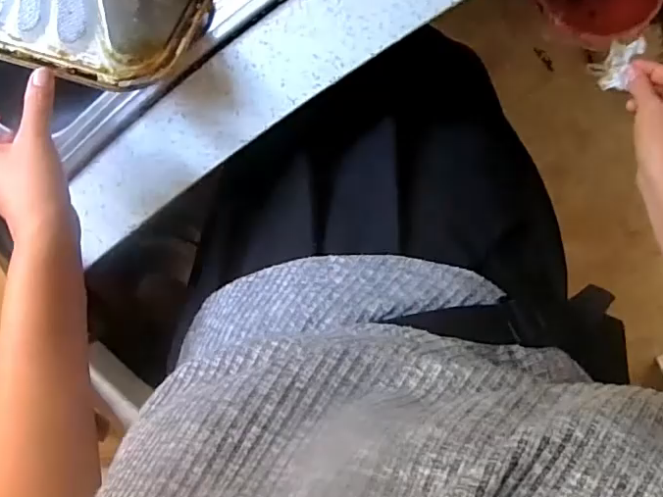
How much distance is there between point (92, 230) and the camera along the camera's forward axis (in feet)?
1.79

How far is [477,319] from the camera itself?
0.35 m

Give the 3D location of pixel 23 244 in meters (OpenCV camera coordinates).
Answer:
(-0.194, -0.003, 0.344)

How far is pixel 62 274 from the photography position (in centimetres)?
35.5

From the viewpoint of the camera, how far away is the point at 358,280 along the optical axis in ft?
1.20

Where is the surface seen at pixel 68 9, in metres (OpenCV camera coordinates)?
(-0.196, -0.175, 0.390)

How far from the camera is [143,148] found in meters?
0.50

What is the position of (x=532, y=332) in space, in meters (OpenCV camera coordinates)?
(0.121, 0.051, 0.348)

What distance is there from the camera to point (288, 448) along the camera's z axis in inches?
9.17

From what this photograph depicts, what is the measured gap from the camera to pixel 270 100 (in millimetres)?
467

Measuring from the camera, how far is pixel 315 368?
0.26 metres

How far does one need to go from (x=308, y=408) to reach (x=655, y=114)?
363 millimetres

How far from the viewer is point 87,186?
0.52 m

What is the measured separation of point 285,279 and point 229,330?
49 mm
